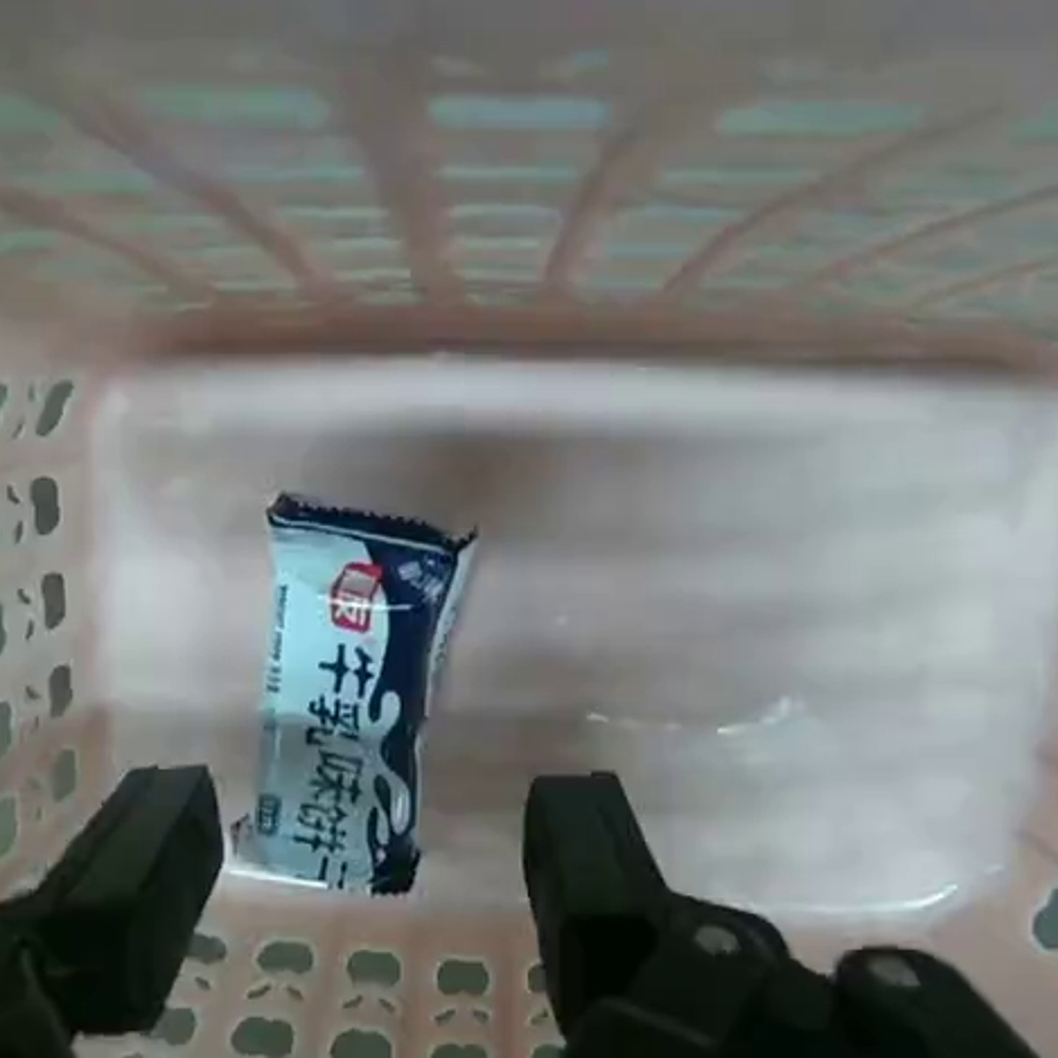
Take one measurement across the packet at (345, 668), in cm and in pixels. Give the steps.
True size: about 8.8 cm
Edges: (308, 880), (372, 515)
Size in the image = sqrt((372 - 308)^2 + (880 - 515)^2) = 371 px
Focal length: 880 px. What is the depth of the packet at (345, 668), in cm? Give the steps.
Distance from the camera = focal length * true size / size in the image = 880 * 8.8 / 371 = 20.9 cm
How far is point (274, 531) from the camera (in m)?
0.20
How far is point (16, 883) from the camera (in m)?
0.19
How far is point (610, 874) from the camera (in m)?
0.11
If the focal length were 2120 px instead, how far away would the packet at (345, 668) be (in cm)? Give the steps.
Distance from the camera = focal length * true size / size in the image = 2120 * 8.8 / 371 = 50.3 cm
